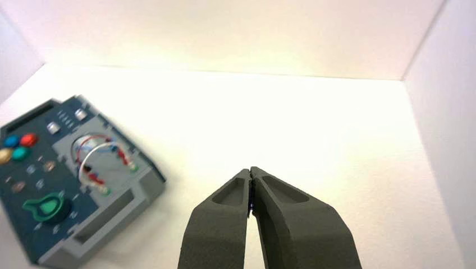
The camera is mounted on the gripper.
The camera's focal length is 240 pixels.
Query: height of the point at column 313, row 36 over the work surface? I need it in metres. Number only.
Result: 0.121
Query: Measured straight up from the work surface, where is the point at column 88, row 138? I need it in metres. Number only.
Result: 0.085
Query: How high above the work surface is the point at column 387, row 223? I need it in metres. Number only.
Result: 0.000
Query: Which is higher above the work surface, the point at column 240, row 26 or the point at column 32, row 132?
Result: point at column 240, row 26
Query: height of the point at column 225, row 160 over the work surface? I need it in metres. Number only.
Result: 0.000
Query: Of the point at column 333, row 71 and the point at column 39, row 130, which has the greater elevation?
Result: point at column 39, row 130
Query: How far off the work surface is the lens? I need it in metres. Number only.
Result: 0.438
